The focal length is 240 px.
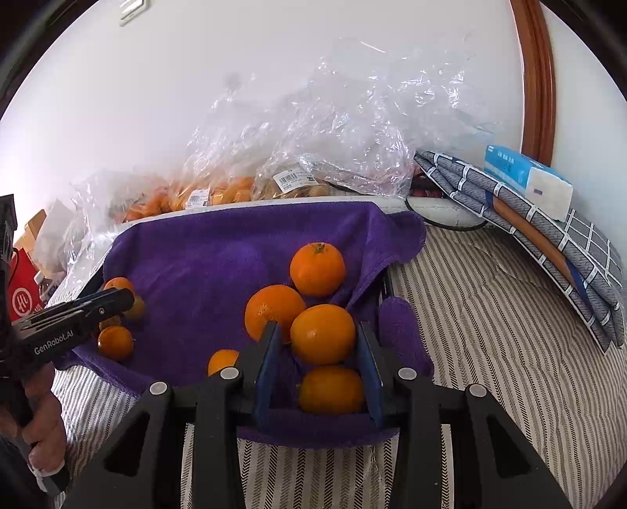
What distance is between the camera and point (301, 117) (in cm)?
30.5

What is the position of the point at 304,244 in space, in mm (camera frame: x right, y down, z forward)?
(-13, -21, 233)

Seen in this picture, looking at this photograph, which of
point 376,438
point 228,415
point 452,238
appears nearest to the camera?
point 228,415

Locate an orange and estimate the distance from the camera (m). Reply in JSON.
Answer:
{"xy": [322, 333], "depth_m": 0.108}

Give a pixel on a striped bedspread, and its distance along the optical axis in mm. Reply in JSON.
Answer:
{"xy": [490, 333], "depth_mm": 144}

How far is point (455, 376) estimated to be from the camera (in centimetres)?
12.7

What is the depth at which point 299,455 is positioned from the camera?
10.3cm

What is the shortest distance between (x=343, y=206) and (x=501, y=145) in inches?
15.79

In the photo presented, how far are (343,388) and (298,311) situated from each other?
56 millimetres

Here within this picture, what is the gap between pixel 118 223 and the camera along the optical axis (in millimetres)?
300

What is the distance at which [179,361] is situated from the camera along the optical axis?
15.0 cm

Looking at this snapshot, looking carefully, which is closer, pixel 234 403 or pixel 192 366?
pixel 234 403

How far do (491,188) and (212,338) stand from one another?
0.936ft

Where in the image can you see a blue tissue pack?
[525,180]

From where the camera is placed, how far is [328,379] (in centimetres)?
10.7

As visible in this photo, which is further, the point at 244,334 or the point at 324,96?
the point at 324,96

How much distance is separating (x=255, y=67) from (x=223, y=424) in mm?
446

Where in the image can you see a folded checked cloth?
(549, 235)

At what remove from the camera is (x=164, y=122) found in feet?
1.100

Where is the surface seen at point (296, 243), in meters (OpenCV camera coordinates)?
(-0.021, -0.022, 0.236)

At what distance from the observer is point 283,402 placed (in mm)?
125
